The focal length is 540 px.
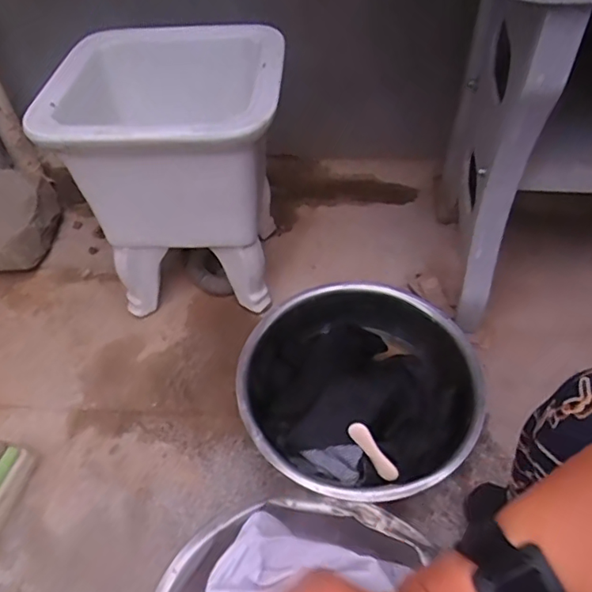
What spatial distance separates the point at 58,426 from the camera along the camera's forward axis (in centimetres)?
85.4

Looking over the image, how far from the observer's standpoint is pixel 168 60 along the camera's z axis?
0.87m

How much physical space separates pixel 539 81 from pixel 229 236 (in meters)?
0.46

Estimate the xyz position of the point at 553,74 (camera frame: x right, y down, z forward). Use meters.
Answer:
(0.254, -0.218, 0.531)

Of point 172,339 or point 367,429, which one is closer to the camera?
point 367,429

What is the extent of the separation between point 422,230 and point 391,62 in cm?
35.0

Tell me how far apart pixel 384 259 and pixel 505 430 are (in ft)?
1.22

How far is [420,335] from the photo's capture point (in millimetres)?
856

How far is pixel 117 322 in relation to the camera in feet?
3.18

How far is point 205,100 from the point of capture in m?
0.91

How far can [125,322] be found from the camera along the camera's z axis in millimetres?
966

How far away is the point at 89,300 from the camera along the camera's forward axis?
1.00 m

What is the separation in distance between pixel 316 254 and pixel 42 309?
1.717 ft

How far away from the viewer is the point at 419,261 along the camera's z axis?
39.52 inches

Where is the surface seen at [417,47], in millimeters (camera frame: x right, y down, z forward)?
(229, -467, 1014)

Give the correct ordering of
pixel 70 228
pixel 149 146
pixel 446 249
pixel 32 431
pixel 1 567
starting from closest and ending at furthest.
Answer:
pixel 149 146 < pixel 1 567 < pixel 32 431 < pixel 446 249 < pixel 70 228

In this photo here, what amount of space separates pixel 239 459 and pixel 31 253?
1.855 ft

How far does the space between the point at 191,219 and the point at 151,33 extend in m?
0.31

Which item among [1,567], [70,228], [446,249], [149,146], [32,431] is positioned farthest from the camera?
[70,228]

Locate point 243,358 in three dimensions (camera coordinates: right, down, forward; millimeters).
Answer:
(-78, 92, 794)

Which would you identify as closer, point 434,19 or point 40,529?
point 40,529

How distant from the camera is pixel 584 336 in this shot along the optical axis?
34.69 inches

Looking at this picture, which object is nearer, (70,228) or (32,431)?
(32,431)
